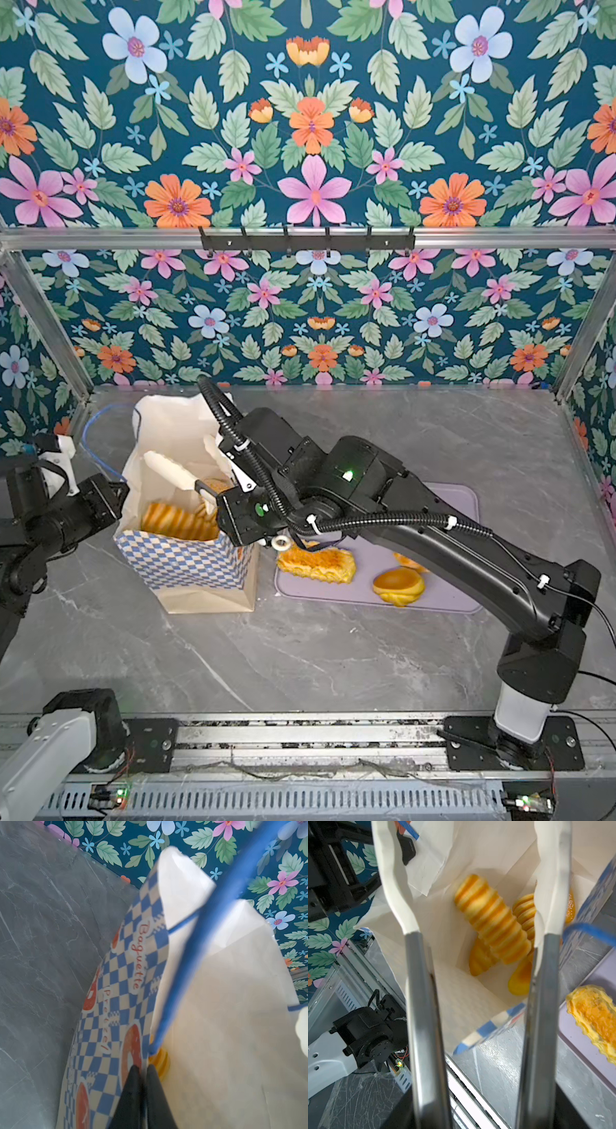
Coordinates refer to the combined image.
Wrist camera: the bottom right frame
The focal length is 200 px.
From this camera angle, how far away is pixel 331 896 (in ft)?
0.535

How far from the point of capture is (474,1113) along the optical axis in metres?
0.399

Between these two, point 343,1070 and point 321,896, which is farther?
point 343,1070

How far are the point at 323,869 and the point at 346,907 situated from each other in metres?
0.029

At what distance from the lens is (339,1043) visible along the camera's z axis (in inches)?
13.30

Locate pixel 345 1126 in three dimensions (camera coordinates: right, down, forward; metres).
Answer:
(-0.270, 0.331, 0.524)

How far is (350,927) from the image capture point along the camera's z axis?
23.68 inches

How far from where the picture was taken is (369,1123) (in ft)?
1.624

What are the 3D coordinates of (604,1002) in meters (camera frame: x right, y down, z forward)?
(0.217, 0.039, 0.284)

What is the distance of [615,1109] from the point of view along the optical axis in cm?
30.3

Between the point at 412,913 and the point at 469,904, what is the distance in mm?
194

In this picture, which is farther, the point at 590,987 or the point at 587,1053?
the point at 587,1053

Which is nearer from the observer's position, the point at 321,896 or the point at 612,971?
the point at 321,896

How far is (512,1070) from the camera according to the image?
0.379 metres

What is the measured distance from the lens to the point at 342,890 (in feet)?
0.545

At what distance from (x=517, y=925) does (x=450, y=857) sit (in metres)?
0.118

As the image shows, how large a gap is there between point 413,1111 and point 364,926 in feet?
0.531
